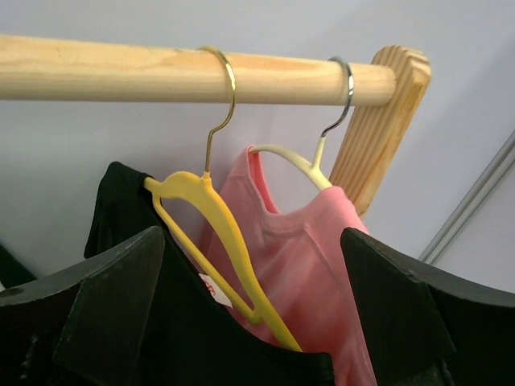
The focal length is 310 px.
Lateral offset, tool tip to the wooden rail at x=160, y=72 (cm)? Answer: 4.8 cm left
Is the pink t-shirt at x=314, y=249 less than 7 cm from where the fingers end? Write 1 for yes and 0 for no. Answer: 0
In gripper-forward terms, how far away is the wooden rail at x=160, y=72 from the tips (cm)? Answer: 6.7 cm
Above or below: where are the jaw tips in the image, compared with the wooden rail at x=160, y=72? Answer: below
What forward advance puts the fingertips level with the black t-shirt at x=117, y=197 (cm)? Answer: 14.2 cm
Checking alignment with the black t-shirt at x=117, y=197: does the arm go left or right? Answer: left
